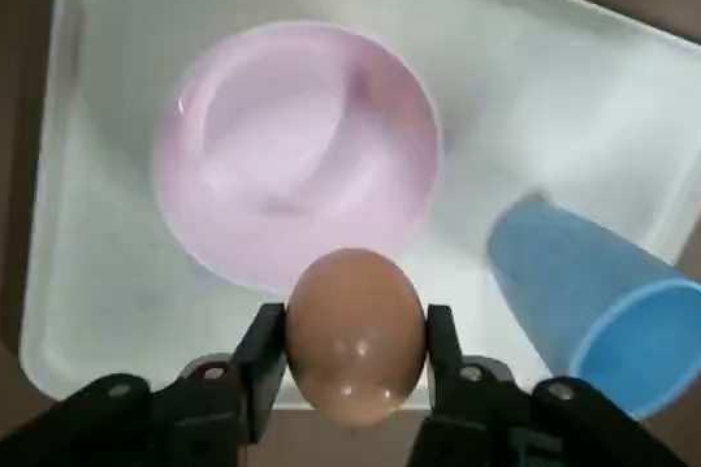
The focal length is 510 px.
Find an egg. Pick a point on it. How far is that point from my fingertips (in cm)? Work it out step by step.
Where the fingertips would meet: at (357, 331), depth ≈ 15.6 cm
Egg: at (354, 333), depth ≈ 13.1 cm
Ahead = object depth − fingertip depth = 13.1 − 15.6 = -2.5 cm
Right of the fingertips ≈ 0.0 cm
Down from the fingertips ≈ -0.7 cm
Straight-line distance = √(ahead² + right² + down²) = √((-2.5)² + 0.0² + (-0.7)²) = 2.6 cm
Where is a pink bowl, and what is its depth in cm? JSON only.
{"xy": [294, 167], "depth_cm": 23.6}
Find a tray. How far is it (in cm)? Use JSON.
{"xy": [578, 96], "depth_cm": 29.2}
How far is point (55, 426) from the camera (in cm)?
9.1
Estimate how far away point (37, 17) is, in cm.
20.1
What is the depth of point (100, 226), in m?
0.236
